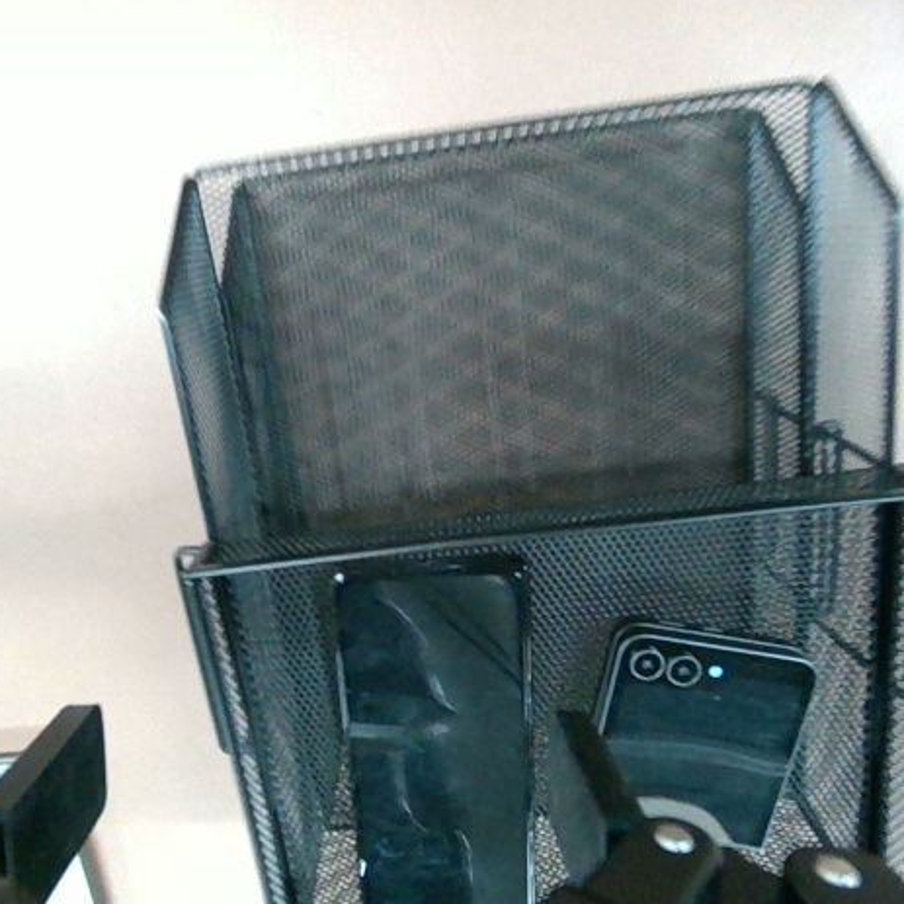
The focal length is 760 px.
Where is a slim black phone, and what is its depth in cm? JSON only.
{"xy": [432, 735], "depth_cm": 28.6}
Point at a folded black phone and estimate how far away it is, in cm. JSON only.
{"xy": [703, 723], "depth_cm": 27.5}
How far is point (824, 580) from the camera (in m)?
0.31
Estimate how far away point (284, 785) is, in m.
0.33
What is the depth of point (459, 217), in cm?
36.3
